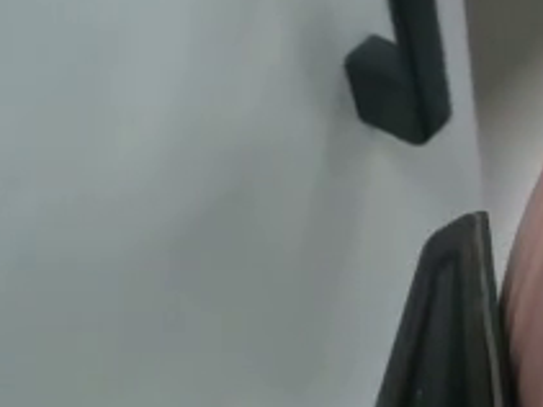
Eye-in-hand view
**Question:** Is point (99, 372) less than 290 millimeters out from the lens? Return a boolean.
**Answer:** True

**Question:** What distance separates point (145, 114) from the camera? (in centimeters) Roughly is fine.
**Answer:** 17 centimeters.

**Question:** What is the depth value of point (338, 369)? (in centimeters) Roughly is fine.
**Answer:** The camera is 28 centimeters from point (338, 369).

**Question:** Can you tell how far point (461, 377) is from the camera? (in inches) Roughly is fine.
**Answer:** Close to 3 inches.

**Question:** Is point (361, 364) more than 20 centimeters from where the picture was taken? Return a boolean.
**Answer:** True

